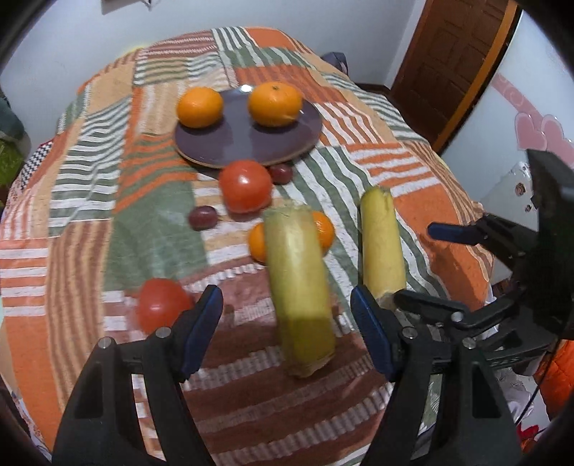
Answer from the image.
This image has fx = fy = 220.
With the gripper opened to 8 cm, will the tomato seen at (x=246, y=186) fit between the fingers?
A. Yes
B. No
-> A
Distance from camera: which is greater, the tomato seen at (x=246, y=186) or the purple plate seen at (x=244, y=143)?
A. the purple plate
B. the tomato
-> A
